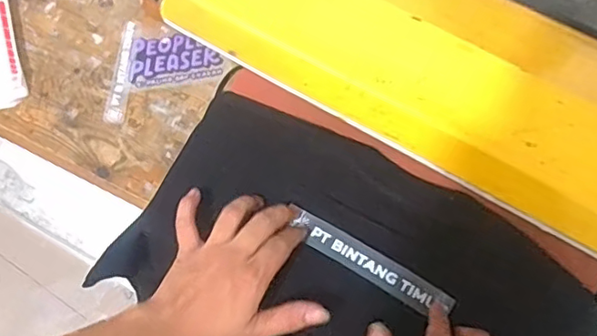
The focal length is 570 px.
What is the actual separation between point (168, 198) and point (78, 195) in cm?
89.6

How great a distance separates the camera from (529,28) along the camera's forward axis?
0.362m

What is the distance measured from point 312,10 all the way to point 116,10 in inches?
21.64

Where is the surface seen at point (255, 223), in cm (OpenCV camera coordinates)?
(-4.0, 4.8, 49.1)

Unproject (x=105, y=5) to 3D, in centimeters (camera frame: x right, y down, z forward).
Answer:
(-27.3, -23.0, 77.1)

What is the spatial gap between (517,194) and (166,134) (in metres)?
0.487

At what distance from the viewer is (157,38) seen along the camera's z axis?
75.9 cm

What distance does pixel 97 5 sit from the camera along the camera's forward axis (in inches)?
30.25

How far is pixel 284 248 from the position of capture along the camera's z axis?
1.622ft

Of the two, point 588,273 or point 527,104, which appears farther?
point 588,273

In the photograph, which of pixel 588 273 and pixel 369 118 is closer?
pixel 369 118

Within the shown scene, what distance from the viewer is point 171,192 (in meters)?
0.536

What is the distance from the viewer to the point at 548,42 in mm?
356

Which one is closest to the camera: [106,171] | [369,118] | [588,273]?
[369,118]

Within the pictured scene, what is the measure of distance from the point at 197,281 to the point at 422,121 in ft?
0.779

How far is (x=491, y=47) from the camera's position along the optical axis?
12.82 inches

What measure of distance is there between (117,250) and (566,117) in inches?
16.19

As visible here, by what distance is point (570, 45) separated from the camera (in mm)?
367

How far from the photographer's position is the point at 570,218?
1.015 ft

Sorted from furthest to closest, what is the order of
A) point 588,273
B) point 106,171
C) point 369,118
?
point 106,171, point 588,273, point 369,118

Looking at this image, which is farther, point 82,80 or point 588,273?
point 82,80

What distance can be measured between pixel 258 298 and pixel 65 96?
0.413m

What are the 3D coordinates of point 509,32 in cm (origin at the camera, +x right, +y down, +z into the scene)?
(10.8, -7.3, 34.7)
